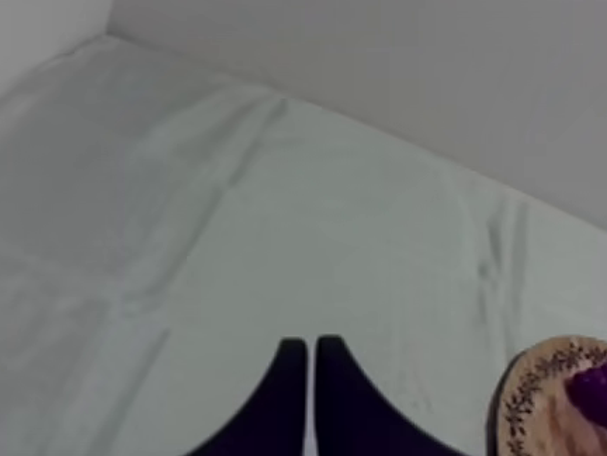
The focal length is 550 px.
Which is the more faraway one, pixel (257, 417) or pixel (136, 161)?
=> Pixel (136, 161).
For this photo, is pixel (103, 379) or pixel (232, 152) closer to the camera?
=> Pixel (103, 379).
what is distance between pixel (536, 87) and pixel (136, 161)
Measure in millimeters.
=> 476mm.
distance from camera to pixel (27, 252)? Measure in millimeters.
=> 363mm.
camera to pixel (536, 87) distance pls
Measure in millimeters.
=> 617mm.
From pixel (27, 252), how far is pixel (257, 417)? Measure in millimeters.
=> 340mm.
